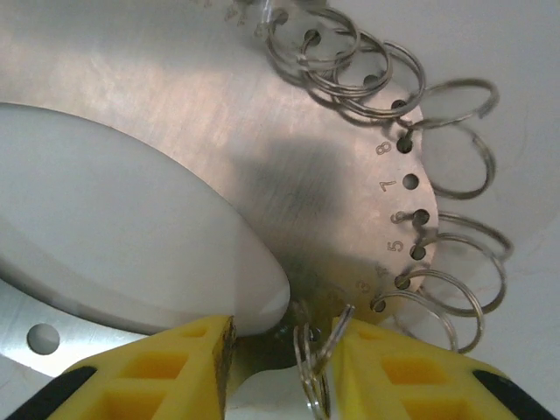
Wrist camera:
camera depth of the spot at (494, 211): 0.095 m
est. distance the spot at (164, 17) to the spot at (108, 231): 0.061 m
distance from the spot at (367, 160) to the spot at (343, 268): 0.031 m
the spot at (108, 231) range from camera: 0.097 m
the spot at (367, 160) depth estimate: 0.094 m
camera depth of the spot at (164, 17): 0.093 m
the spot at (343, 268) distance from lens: 0.096 m
